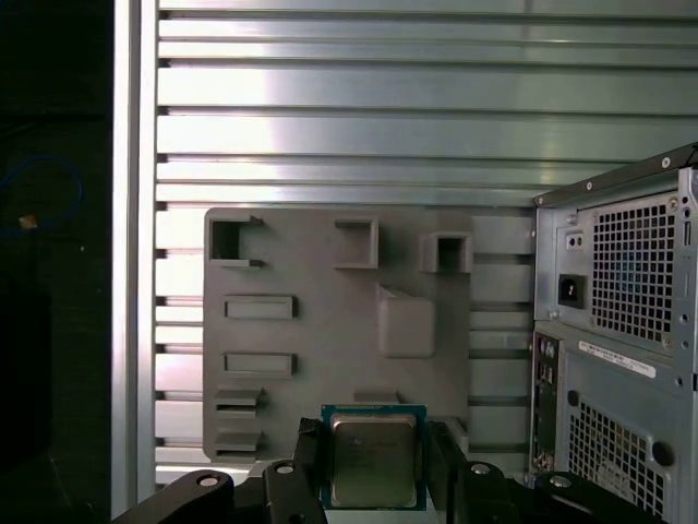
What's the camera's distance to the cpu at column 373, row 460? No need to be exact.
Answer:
About 15 cm.
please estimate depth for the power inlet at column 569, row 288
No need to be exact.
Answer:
The camera is 32 cm from the power inlet at column 569, row 288.
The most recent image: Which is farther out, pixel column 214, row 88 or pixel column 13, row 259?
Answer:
I think pixel column 13, row 259.
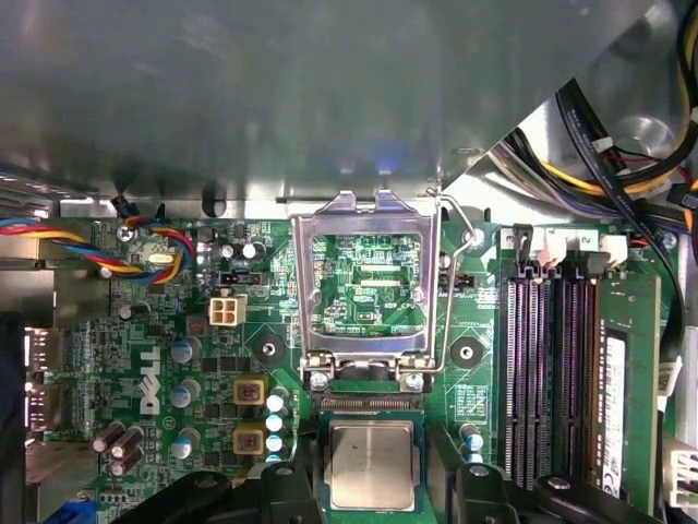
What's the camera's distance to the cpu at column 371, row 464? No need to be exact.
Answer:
It's 15 cm away.
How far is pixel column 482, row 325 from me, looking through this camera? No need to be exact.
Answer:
Approximately 16 cm.
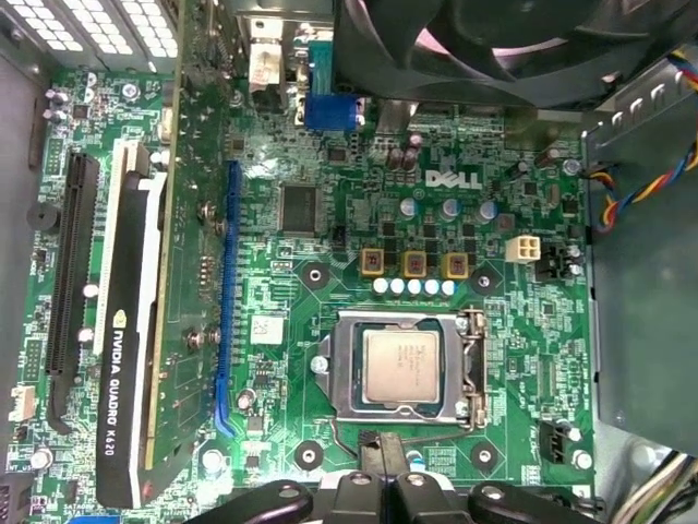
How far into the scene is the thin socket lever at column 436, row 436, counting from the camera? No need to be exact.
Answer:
About 18 cm.
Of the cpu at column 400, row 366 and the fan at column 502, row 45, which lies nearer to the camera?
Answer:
The fan.
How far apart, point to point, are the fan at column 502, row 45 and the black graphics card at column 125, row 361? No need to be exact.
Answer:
About 13 cm.
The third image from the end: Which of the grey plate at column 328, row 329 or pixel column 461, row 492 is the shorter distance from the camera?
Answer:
Should be pixel column 461, row 492.
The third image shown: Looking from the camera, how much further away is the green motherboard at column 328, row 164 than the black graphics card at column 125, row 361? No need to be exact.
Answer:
About 8 cm further away.
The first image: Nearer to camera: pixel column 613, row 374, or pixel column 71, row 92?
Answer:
That's pixel column 613, row 374.
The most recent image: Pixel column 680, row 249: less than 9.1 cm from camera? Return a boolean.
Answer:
False
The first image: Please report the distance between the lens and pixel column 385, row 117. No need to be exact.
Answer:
36 cm, roughly.
